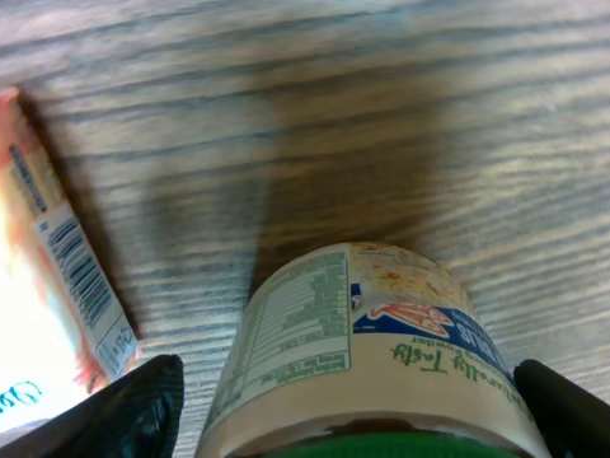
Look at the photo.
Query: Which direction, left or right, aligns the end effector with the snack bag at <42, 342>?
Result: Left
